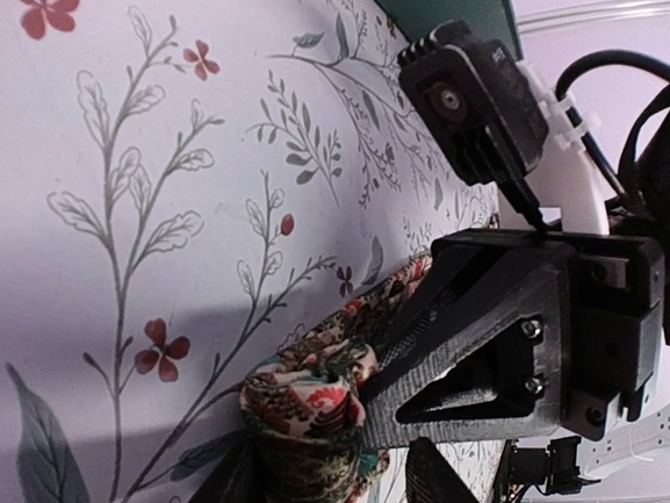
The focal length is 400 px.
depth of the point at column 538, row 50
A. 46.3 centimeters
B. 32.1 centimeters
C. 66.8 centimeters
C.
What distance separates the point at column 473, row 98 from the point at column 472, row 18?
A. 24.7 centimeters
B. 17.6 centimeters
B.
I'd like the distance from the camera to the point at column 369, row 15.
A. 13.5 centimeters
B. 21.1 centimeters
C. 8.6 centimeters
B.
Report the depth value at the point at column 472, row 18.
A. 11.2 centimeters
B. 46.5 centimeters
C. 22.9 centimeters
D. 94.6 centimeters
C.
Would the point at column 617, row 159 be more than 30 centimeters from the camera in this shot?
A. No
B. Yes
B.
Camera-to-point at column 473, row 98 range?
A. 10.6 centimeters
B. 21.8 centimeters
A.
